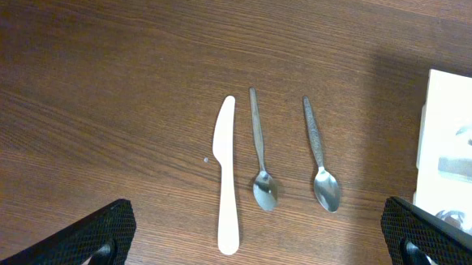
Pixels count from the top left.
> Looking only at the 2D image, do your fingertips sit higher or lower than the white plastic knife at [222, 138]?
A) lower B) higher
A
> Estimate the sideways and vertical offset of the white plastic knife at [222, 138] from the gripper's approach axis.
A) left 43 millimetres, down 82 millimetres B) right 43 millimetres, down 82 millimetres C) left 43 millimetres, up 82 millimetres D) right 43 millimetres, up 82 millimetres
A
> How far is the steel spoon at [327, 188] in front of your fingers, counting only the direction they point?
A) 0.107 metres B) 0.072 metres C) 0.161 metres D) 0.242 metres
C
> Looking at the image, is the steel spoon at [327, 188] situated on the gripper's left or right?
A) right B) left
A
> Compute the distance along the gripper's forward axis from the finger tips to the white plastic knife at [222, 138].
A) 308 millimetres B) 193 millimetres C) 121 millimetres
B
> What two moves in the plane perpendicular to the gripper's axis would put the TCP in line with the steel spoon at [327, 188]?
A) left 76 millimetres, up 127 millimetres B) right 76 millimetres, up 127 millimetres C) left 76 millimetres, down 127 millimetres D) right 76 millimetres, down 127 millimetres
D
